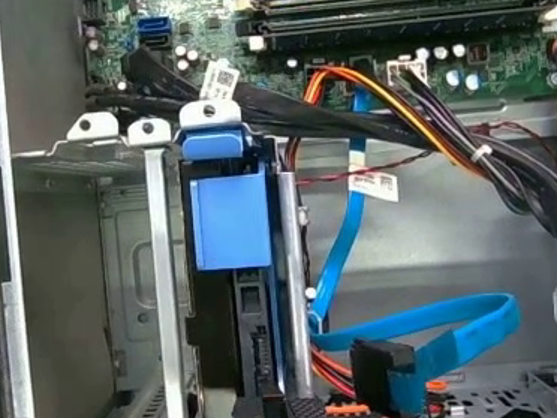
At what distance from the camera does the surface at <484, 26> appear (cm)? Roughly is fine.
30 centimeters or so.
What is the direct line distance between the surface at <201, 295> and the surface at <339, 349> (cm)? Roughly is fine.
Close to 7 centimeters.
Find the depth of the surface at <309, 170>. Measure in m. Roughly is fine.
The surface at <309, 170> sits about 0.33 meters away.
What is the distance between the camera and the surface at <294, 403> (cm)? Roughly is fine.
Its depth is about 16 centimeters.
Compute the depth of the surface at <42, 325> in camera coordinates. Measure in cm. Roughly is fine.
It's about 22 centimeters away.
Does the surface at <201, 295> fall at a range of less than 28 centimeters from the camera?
Yes
